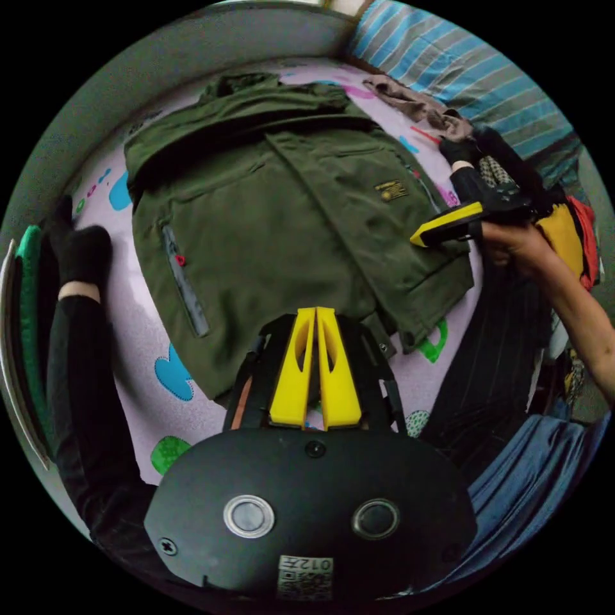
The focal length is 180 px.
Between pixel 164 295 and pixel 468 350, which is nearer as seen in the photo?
pixel 164 295

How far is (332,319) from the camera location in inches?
4.34

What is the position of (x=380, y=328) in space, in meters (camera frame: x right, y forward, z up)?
(0.085, 0.209, -0.019)

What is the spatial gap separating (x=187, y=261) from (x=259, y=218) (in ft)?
0.320

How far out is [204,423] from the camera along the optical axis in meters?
0.180

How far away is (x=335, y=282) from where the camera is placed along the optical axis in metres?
0.199

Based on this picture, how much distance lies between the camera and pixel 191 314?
0.168 m

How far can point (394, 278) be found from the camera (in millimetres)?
207

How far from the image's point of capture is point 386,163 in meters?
0.229

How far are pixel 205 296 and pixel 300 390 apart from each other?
0.159 meters

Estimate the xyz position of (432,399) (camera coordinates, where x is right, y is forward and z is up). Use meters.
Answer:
(0.205, 0.242, -0.145)

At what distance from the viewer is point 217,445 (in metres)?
0.045

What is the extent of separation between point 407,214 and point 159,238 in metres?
0.343

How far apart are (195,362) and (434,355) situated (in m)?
0.329

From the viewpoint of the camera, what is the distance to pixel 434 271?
8.74 inches

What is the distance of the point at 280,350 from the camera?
8.8cm

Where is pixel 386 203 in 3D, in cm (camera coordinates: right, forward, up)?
(11.1, 22.0, 15.9)

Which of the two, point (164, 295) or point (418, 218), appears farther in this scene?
point (418, 218)

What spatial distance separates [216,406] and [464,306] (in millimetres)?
422

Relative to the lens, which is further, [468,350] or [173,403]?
[468,350]

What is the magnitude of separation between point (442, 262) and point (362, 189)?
6.37 inches
